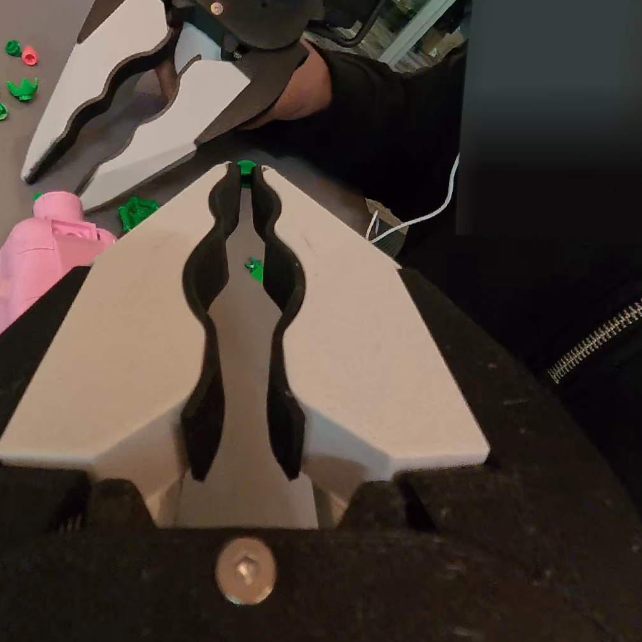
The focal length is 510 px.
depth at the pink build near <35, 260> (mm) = 132
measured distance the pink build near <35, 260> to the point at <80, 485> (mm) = 92
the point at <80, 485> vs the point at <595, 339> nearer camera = point at <80, 485>
